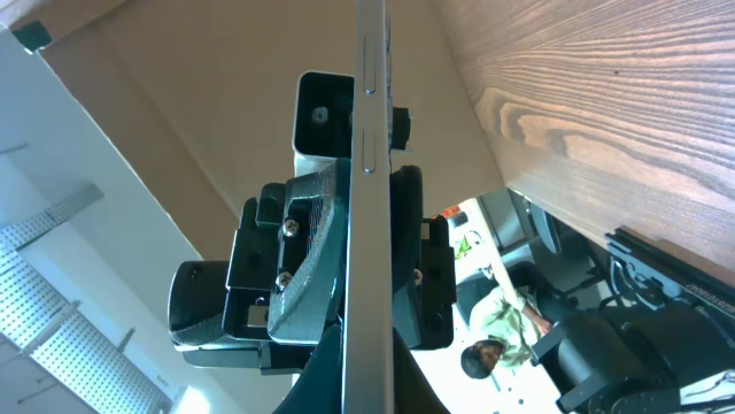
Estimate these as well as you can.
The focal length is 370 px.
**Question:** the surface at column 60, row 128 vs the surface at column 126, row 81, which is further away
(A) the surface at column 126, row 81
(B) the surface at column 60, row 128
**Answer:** (B) the surface at column 60, row 128

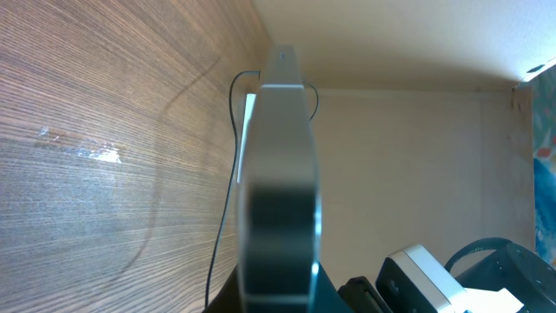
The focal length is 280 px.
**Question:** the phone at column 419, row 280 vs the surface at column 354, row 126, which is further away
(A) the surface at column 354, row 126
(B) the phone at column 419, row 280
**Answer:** (A) the surface at column 354, row 126

